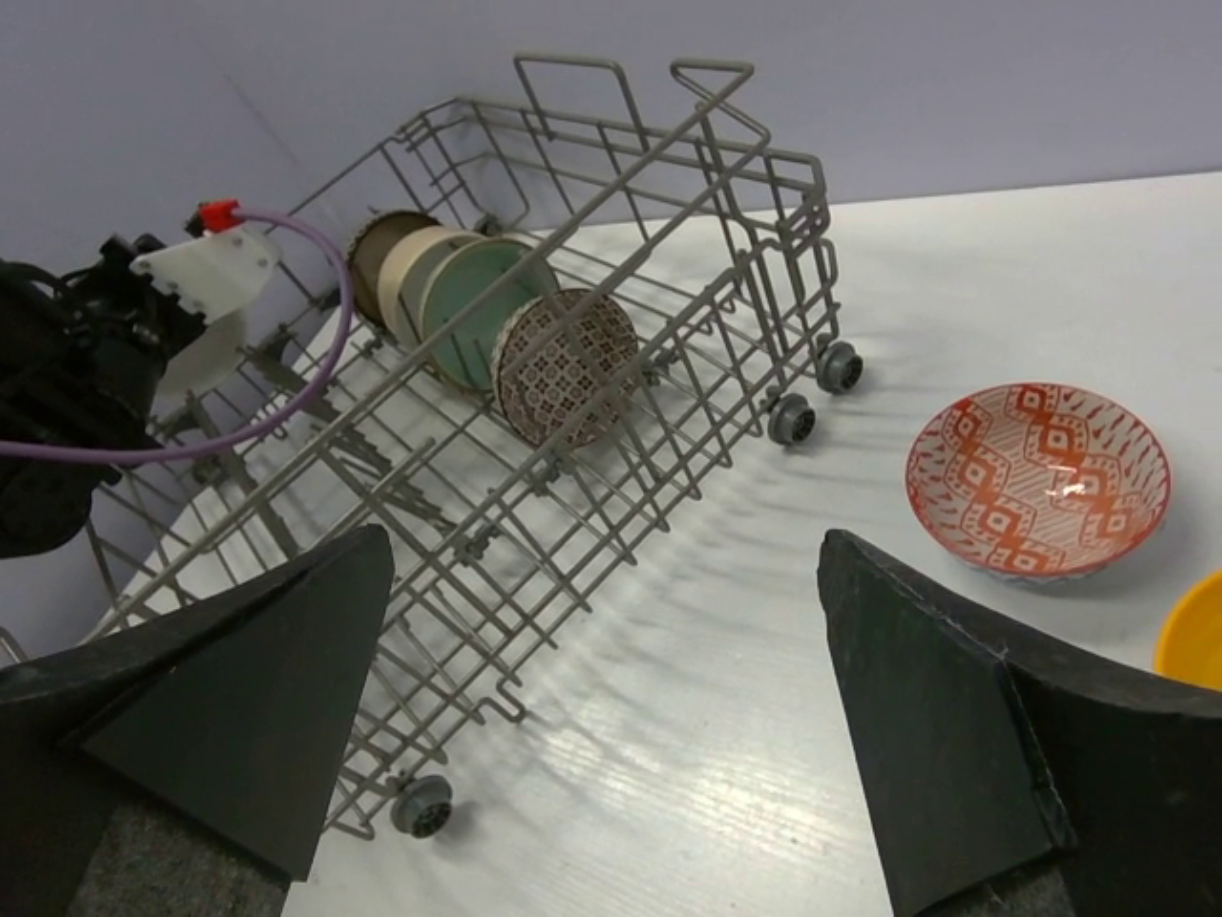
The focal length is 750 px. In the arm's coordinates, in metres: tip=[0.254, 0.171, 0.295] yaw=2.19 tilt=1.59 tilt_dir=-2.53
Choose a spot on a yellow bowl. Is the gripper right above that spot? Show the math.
Yellow bowl: pixel (1190, 640)
Where the gripper would land: (859, 866)
Error right in the picture ≈ 0.152 m
Error up in the picture ≈ 0.054 m
Picture right, in the arm's axes = (cos(yaw), sin(yaw)) = (cos(2.19), sin(2.19)) = (-0.580, 0.814)
Picture up, in the arm's axes = (-sin(yaw), cos(yaw)) = (-0.814, -0.580)
Move = error right × picture right + error up × picture up = 0.152 × (-0.580, 0.814) + 0.054 × (-0.814, -0.580) = (-0.132, 0.092) m
New position = tip + move = (0.254, 0.171) + (-0.132, 0.092) = (0.122, 0.263) m
Distance to move = √((-0.132)² + 0.092²) = 0.161 m
Lined up (within 0.02 m)? 0.161 ≥ 0.02, so no
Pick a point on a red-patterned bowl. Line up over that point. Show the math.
Red-patterned bowl: pixel (1037, 478)
Where the gripper would land: (859, 866)
Error right in the picture ≈ 0.136 m
Error up in the picture ≈ 0.181 m
Picture right, in the arm's axes = (cos(yaw), sin(yaw)) = (cos(2.19), sin(2.19)) = (-0.580, 0.814)
Picture up, in the arm's axes = (-sin(yaw), cos(yaw)) = (-0.814, -0.580)
Move = error right × picture right + error up × picture up = 0.136 × (-0.580, 0.814) + 0.181 × (-0.814, -0.580) = (-0.226, 0.006) m
New position = tip + move = (0.254, 0.171) + (-0.226, 0.006) = (0.028, 0.177) m
Distance to move = √((-0.226)² + 0.006²) = 0.226 m
Already lined up (within 0.02 m)? 0.226 ≥ 0.02, so no
